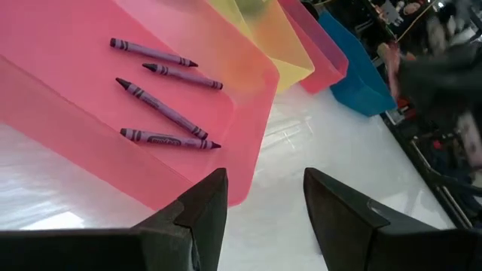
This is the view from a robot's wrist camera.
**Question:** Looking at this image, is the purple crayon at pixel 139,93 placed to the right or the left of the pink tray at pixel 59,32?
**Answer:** right

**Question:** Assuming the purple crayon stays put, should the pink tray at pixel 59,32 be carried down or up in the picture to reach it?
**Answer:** down

